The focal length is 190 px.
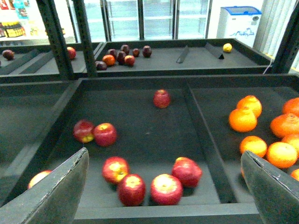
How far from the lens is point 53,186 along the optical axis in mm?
70

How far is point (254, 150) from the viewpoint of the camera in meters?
0.56

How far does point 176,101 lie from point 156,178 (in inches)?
19.56

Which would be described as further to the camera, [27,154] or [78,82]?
[78,82]

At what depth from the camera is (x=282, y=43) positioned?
3.257 feet

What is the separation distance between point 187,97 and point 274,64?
599mm

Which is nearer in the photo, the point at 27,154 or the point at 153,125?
the point at 27,154

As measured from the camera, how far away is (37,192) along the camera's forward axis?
2.64 inches

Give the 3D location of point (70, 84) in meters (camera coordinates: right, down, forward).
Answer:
(-0.398, -0.152, 0.936)

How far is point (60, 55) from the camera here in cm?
94.8

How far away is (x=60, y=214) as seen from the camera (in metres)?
0.07

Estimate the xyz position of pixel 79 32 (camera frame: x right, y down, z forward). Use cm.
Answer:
(-34.0, -39.8, 89.8)

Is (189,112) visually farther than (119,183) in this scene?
Yes

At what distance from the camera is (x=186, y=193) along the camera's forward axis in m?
0.50

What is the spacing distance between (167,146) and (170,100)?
31.0cm

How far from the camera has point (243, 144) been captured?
0.59 meters

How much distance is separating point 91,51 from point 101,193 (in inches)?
28.62
